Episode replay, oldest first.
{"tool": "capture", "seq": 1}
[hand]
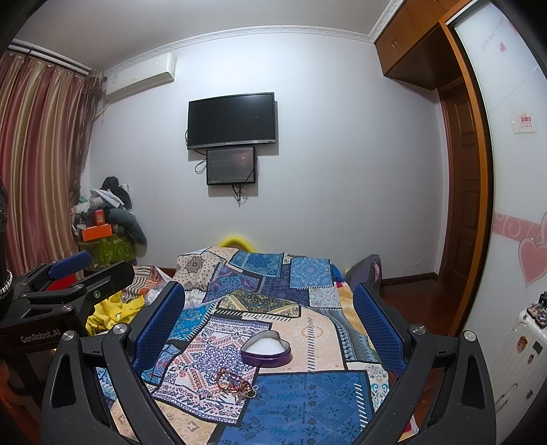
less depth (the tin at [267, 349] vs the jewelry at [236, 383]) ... the jewelry
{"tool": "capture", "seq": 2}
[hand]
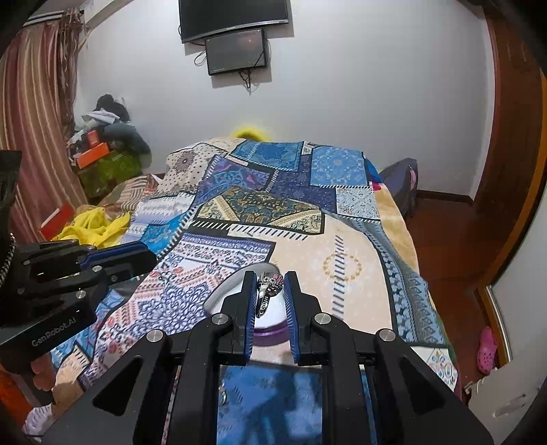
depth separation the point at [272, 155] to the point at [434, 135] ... 0.3 meters
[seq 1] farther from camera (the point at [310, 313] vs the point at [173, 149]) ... the point at [173, 149]
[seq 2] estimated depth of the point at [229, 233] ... 0.4 meters
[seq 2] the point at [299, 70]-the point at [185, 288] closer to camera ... the point at [185, 288]
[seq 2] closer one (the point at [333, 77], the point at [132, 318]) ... the point at [132, 318]
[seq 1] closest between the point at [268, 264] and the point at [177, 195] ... the point at [268, 264]
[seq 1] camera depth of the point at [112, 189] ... 1.6 meters
